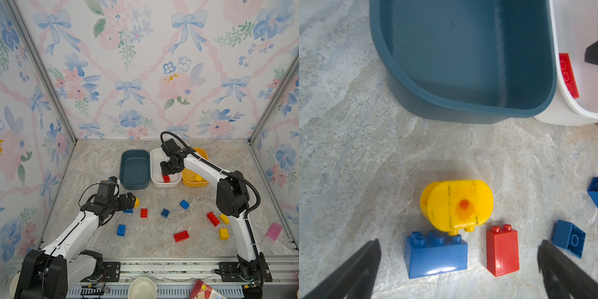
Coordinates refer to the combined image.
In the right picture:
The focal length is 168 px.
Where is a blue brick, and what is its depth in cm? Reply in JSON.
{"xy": [437, 255], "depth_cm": 13.2}
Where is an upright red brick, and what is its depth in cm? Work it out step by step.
Location: (503, 250)
Edges: (486, 251), (518, 249)
Size in pixels = √((518 - 486)² + (251 - 249)²) = 32 px
Actual size ≈ 3.5 cm
Depth = focal length · actual size / size in pixels = 168 · 3.5 / 32 = 18.4 cm
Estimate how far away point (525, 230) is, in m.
0.21
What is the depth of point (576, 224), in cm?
25.0
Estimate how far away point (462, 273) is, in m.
0.17
